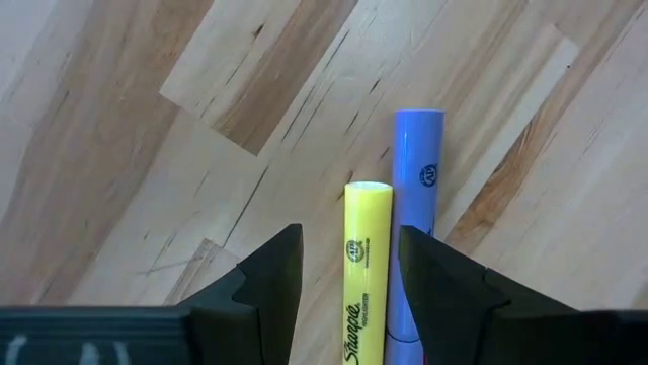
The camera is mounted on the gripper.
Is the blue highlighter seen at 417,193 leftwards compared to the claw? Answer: Nope
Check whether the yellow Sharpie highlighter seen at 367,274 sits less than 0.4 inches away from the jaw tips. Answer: Nope
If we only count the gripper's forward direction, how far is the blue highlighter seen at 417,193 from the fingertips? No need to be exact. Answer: Estimated 0.02 metres.
